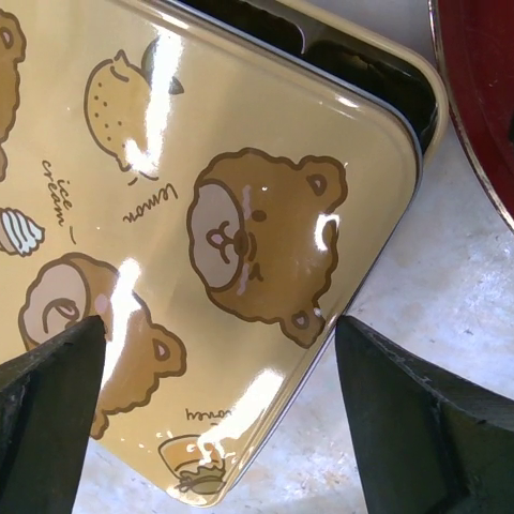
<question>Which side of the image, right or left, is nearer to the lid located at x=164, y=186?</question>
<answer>left</answer>
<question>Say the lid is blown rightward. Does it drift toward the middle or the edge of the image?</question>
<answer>the middle</answer>
